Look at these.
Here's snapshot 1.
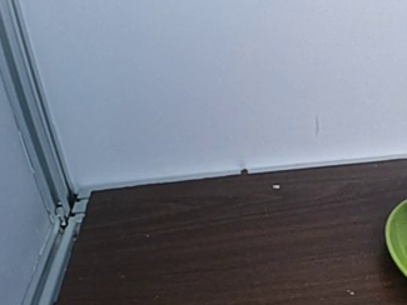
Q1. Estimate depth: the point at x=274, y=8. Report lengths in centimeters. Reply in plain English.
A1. From the lens, the point at x=274, y=8 is about 41.7 centimeters away.

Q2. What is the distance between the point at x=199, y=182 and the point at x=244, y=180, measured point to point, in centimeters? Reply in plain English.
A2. The point at x=199, y=182 and the point at x=244, y=180 are 4.9 centimeters apart.

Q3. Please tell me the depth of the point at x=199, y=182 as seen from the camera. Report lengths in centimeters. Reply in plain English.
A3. Looking through the camera, the point at x=199, y=182 is about 45.9 centimeters away.

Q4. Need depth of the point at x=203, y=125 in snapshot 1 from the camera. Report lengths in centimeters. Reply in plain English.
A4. The camera sees the point at x=203, y=125 in snapshot 1 at a depth of 47.0 centimeters.

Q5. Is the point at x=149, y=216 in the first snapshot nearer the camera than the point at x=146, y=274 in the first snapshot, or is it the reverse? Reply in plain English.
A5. Of the point at x=149, y=216 in the first snapshot and the point at x=146, y=274 in the first snapshot, the lower depth value goes to the point at x=146, y=274 in the first snapshot.

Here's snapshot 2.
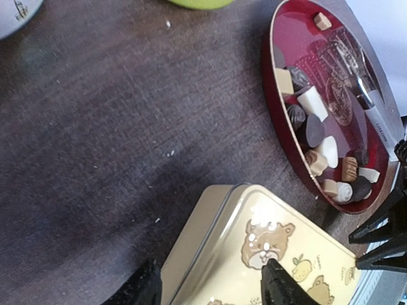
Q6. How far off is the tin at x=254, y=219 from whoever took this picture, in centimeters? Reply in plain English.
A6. The distance between the lens and the tin at x=254, y=219 is 11.4 centimeters.

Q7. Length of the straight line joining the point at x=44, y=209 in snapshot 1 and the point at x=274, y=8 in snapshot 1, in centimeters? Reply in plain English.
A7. The point at x=44, y=209 in snapshot 1 and the point at x=274, y=8 in snapshot 1 sit about 33.2 centimeters from each other.

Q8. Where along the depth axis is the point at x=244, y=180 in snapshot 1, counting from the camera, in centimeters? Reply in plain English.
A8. The estimated depth of the point at x=244, y=180 in snapshot 1 from the camera is 45.4 centimeters.

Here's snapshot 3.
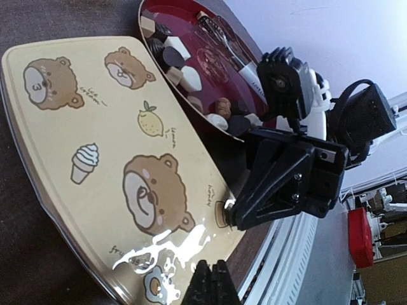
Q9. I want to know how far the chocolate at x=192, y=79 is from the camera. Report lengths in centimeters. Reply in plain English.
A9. The chocolate at x=192, y=79 has a depth from the camera of 24.0 centimeters.

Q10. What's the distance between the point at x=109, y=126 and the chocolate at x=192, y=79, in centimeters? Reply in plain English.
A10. The actual distance between the point at x=109, y=126 and the chocolate at x=192, y=79 is close to 15.0 centimeters.

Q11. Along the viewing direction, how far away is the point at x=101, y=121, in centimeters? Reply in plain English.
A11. The distance from the camera to the point at x=101, y=121 comes out to 11.2 centimeters.

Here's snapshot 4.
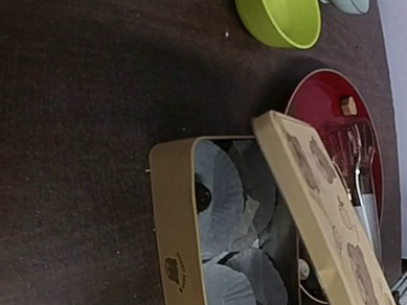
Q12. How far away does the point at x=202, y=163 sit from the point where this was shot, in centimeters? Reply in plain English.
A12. The image puts the point at x=202, y=163 at a depth of 28.3 centimeters.

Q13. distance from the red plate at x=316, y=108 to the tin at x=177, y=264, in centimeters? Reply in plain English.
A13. As the crow flies, the red plate at x=316, y=108 to the tin at x=177, y=264 is 28.6 centimeters.

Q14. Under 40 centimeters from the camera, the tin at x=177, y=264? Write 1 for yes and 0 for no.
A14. 1

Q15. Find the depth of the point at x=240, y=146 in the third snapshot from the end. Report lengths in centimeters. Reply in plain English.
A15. The image puts the point at x=240, y=146 in the third snapshot from the end at a depth of 17.7 centimeters.

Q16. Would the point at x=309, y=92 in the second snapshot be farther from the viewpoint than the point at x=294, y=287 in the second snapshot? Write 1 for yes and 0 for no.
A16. 1

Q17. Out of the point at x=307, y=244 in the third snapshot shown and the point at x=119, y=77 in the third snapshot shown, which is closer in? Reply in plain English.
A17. When the point at x=307, y=244 in the third snapshot shown and the point at x=119, y=77 in the third snapshot shown are compared by distance to the camera, the closer is the point at x=119, y=77 in the third snapshot shown.

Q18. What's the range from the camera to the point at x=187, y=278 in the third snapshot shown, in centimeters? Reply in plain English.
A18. The point at x=187, y=278 in the third snapshot shown lies at roughly 11.6 centimeters from the camera.

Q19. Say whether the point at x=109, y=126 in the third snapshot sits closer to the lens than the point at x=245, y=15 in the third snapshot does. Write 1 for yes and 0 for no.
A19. 1

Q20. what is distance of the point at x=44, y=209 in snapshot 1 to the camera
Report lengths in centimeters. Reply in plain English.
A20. The distance from the camera to the point at x=44, y=209 in snapshot 1 comes out to 44.7 centimeters.

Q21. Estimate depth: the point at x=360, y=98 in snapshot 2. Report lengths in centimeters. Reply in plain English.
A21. From where the picture was taken, the point at x=360, y=98 in snapshot 2 is about 23.6 centimeters away.

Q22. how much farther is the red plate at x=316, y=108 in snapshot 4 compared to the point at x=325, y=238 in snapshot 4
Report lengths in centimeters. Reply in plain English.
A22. The distance from the camera to the red plate at x=316, y=108 in snapshot 4 minus the distance to the point at x=325, y=238 in snapshot 4 comes out to 26.1 centimeters.

